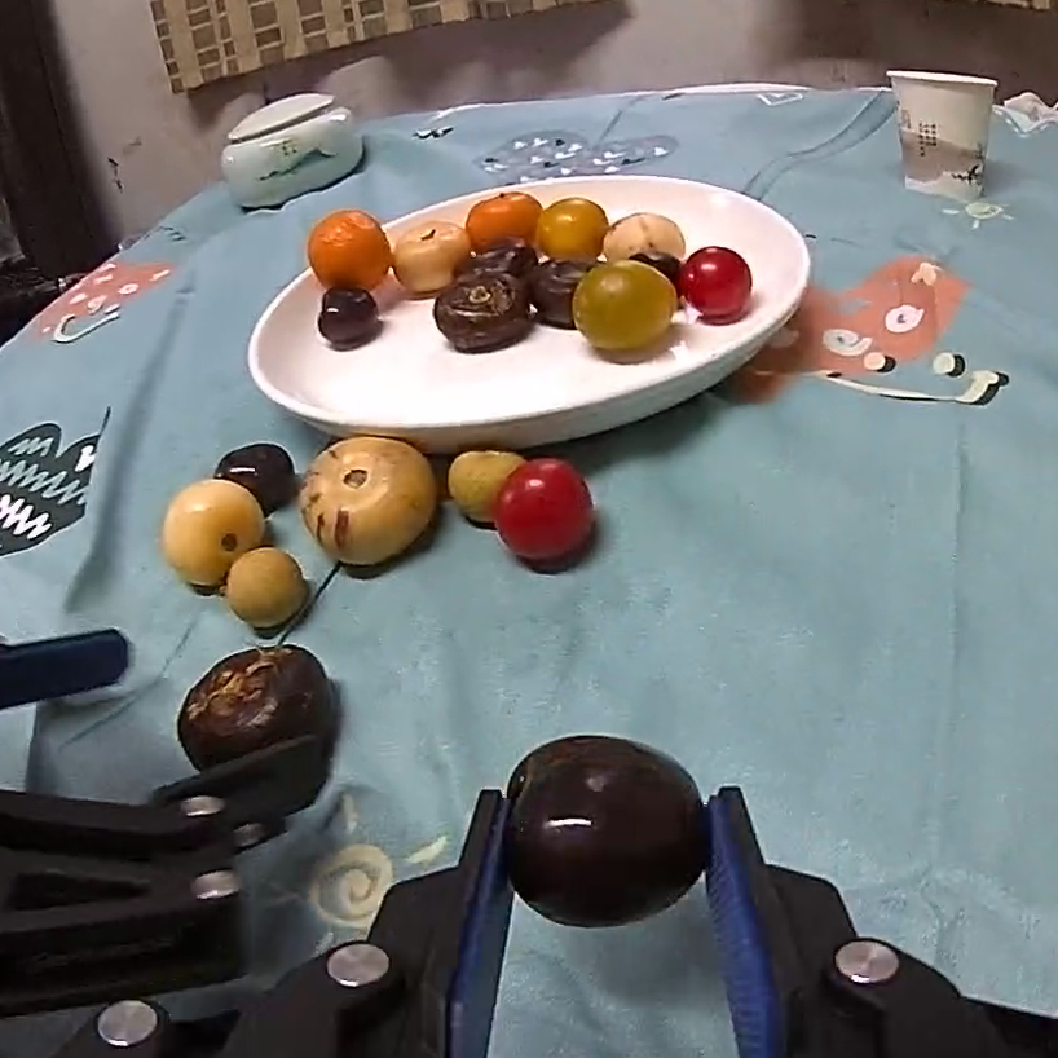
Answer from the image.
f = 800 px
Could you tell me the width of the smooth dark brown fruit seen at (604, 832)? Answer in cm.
2.9 cm
